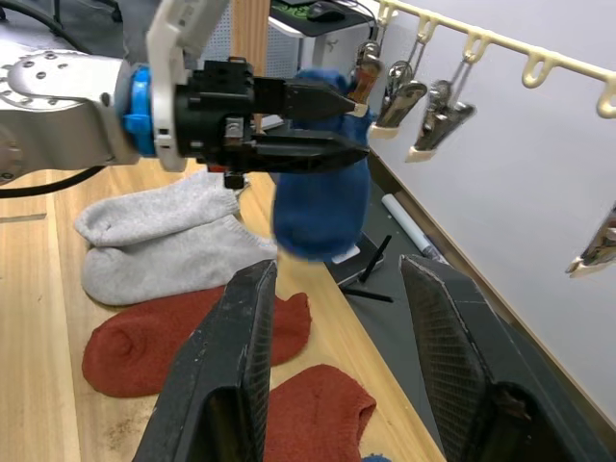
Prompt: which is nearer, pixel x=140, y=192 or pixel x=346, y=327
A) pixel x=346, y=327
B) pixel x=140, y=192
Response: A) pixel x=346, y=327

Prompt: Depth reading at pixel x=411, y=243?
A) 440 mm
B) 760 mm
C) 1313 mm
Response: C) 1313 mm

Prompt: Pixel x=368, y=401 — depth?
A) 460 mm
B) 670 mm
C) 316 mm
D) 217 mm
Response: C) 316 mm

Prompt: How far off is pixel x=70, y=64 from whoever took this picture?
A) 347 mm
B) 204 mm
Response: B) 204 mm

